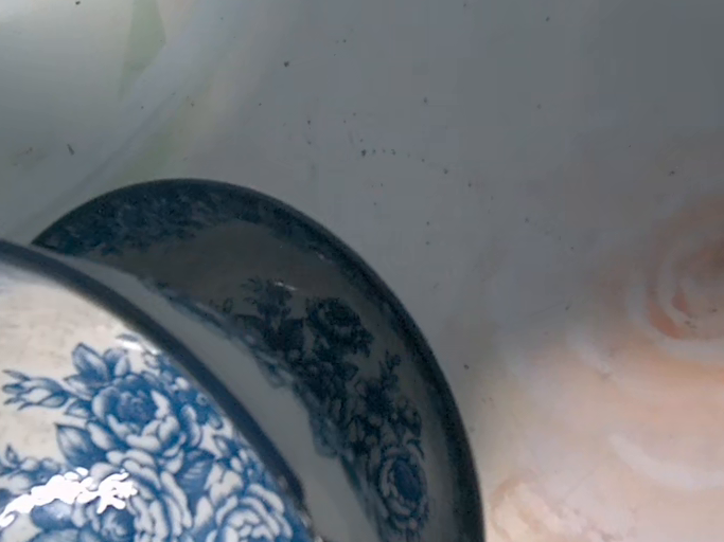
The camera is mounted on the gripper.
the spot at column 85, row 141-the spot at column 526, row 441 closer to camera: The spot at column 526, row 441.
nearer of the spot at column 691, row 312 and the spot at column 246, row 10: The spot at column 691, row 312.
more distant: the spot at column 180, row 436 or the spot at column 198, row 155: The spot at column 198, row 155.
